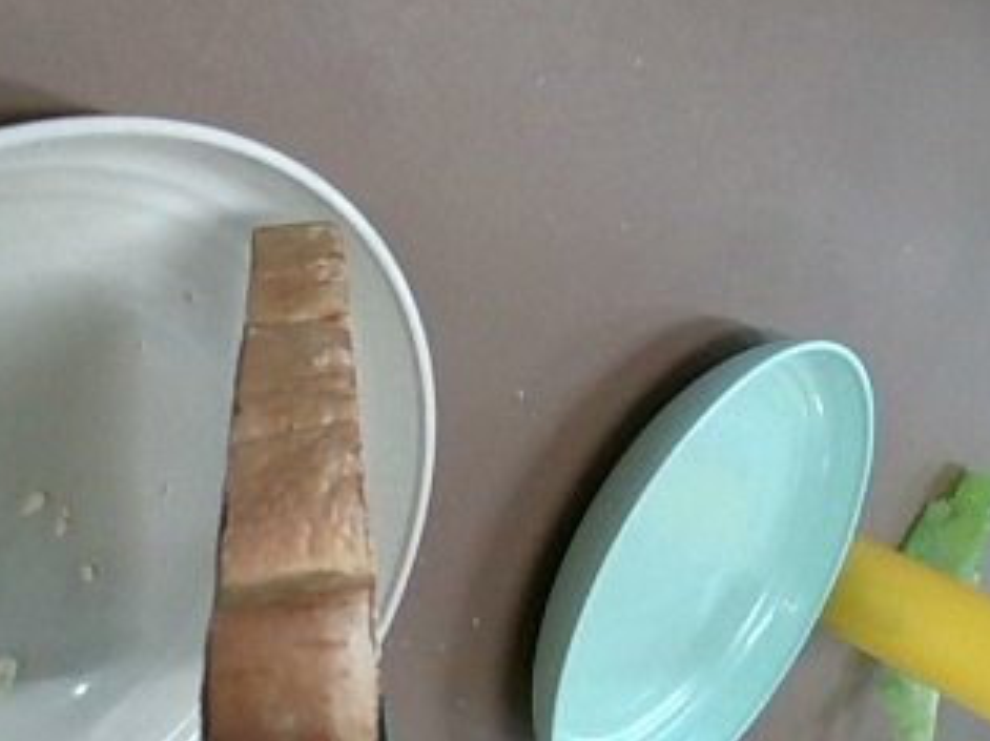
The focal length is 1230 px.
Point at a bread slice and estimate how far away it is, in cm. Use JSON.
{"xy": [288, 701], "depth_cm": 12.0}
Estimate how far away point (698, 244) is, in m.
0.400
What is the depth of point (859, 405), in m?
0.476
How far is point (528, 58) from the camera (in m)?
0.312
